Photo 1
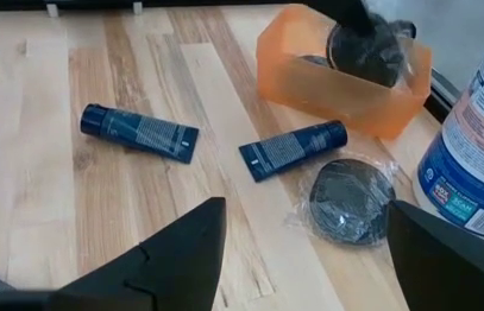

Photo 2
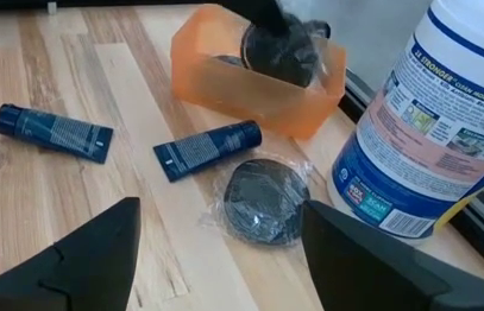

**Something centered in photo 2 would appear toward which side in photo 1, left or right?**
right

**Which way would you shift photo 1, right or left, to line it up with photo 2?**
left

